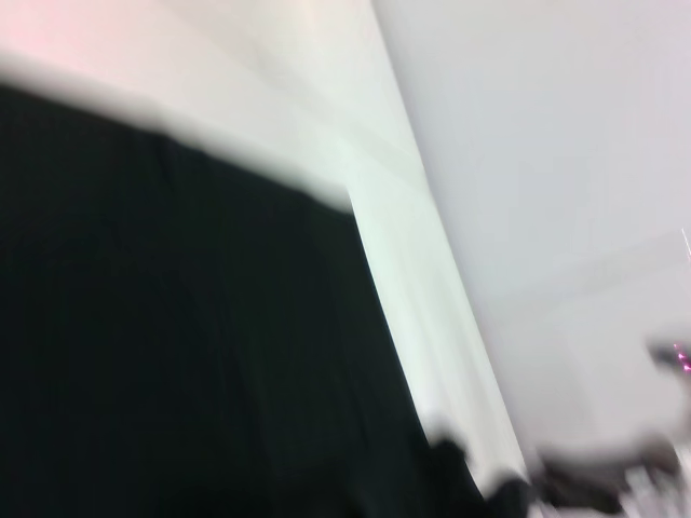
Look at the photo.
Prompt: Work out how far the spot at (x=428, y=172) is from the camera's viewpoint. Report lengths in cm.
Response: 94.9 centimeters

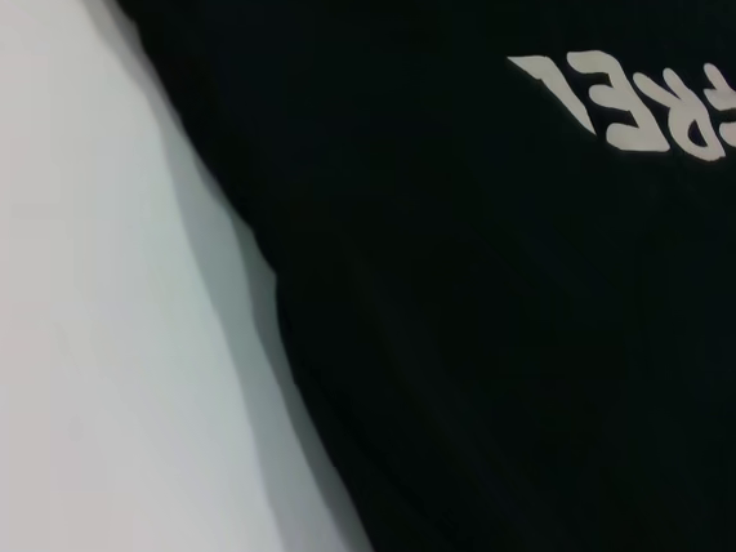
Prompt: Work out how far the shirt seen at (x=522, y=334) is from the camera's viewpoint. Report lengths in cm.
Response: 23.6 centimeters

